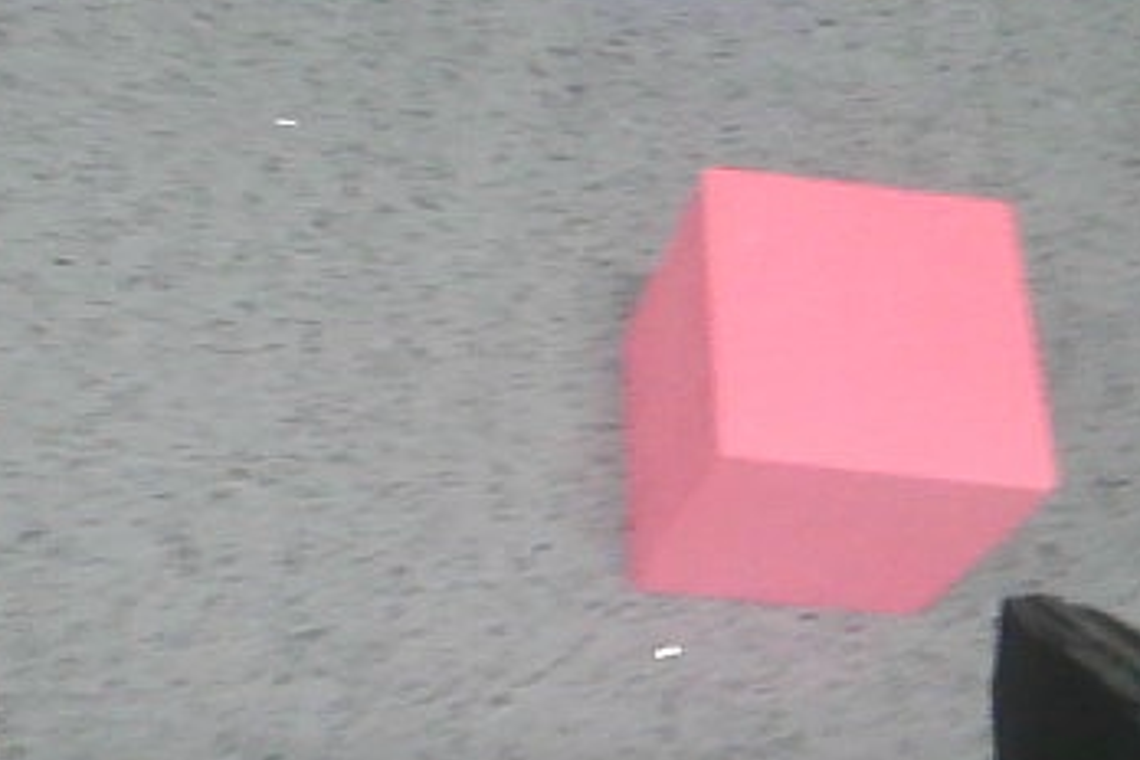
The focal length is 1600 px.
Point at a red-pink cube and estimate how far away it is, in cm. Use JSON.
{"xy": [830, 355], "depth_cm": 27.8}
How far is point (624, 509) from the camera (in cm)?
32.4
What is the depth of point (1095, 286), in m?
0.375
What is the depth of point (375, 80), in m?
0.370
